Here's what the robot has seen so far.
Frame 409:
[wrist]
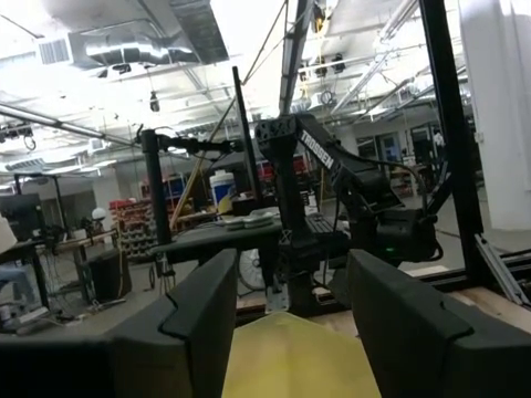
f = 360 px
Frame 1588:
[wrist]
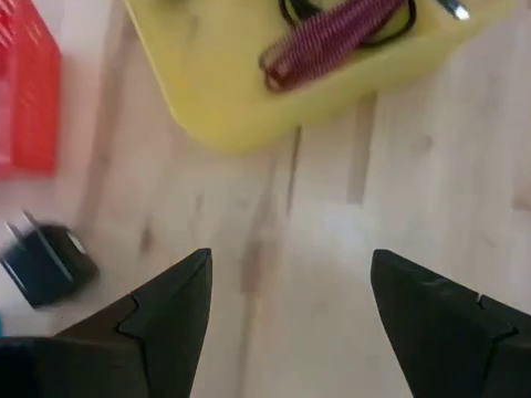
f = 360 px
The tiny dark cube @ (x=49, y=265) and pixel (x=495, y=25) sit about 32 cm from each other.
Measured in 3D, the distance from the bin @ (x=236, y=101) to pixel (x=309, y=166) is 6 cm.
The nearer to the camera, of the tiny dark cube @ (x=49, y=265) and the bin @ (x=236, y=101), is the tiny dark cube.
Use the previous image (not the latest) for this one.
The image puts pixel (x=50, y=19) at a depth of 322 cm.
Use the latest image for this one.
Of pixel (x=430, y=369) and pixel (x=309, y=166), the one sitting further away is pixel (x=309, y=166).
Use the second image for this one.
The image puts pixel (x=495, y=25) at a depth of 24 cm.
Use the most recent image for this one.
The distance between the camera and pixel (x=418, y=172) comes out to 23 cm.
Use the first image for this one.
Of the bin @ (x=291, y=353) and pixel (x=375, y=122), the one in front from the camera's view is the bin @ (x=291, y=353).
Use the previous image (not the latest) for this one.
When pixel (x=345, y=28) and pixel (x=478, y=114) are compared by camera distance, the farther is pixel (x=345, y=28).
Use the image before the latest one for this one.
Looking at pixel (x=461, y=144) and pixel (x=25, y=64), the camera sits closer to pixel (x=461, y=144).
